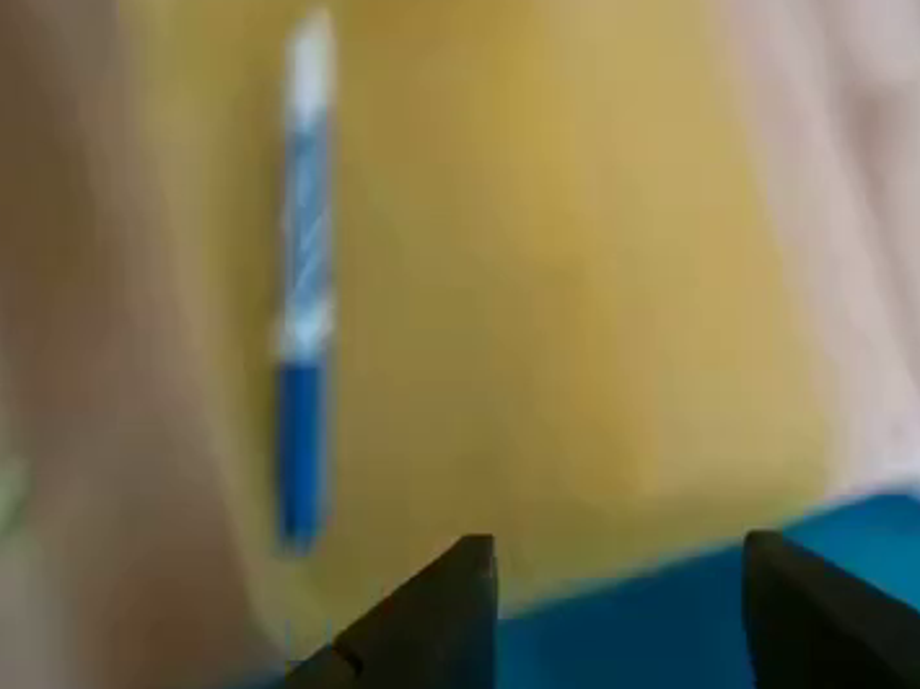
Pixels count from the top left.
### Report fingertip-to-blue marker @ column 301, row 382 range. Measure in cm. Roughly is fine. Write numbers in words.
Thirteen centimetres.

